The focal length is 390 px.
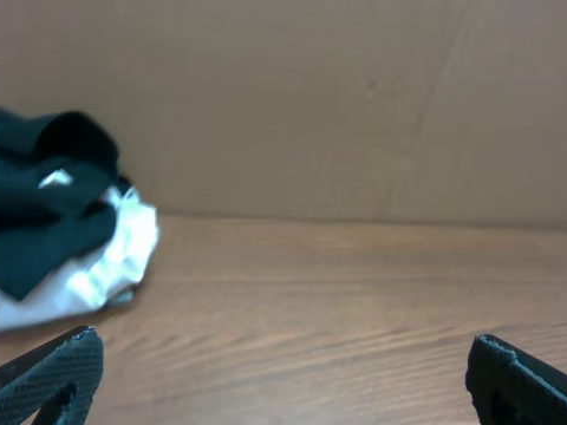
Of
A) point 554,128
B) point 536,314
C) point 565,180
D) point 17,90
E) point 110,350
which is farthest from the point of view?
point 565,180

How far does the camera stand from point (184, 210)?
0.62 metres

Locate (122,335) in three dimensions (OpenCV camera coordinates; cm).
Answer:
(-16.4, 12.6, 39.2)

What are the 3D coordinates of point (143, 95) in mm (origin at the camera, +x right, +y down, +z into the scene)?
(-183, -154, 504)

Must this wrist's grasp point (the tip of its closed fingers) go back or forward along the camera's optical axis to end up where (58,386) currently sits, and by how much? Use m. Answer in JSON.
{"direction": "back", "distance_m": 0.017}

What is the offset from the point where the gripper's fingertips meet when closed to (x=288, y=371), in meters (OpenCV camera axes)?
(0.005, 0.126, 0.290)

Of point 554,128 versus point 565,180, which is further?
point 565,180

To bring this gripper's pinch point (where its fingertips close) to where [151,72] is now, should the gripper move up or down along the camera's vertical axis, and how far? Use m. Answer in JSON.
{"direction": "up", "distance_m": 0.212}

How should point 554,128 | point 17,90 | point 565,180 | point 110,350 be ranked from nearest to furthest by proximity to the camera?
point 110,350, point 17,90, point 554,128, point 565,180

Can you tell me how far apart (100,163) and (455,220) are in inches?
24.52

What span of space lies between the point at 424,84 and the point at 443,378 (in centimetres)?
40.2

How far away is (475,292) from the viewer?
1.824ft

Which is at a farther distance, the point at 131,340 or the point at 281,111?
the point at 281,111

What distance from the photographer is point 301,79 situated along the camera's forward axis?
0.53m

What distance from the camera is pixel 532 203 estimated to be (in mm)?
756

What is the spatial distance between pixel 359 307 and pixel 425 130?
12.22 inches

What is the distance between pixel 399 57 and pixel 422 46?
0.03 metres

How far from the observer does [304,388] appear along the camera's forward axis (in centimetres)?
37.0

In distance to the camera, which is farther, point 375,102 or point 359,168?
point 359,168

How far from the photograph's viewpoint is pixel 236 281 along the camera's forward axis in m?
0.49

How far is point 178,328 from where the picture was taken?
1.349 feet

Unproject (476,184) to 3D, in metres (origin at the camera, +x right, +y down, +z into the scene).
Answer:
(0.355, -0.051, 0.698)

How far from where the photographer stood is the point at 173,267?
0.50 metres

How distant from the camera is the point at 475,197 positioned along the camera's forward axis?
0.72 metres

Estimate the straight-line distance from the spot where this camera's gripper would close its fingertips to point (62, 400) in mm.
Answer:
50

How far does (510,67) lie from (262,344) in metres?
0.54

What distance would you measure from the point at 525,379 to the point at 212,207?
1.878ft
